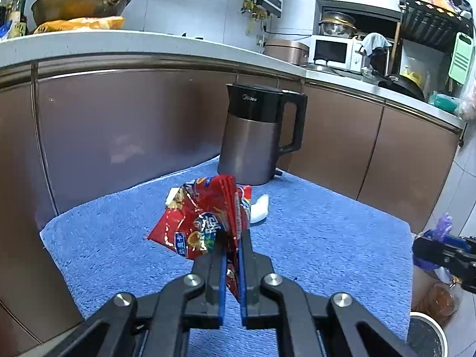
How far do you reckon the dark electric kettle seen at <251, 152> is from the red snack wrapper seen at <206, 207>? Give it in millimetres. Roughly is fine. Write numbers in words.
Four hundred twenty-six millimetres
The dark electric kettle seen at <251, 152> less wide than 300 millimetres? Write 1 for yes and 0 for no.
1
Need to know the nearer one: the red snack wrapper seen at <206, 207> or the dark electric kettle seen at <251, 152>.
The red snack wrapper
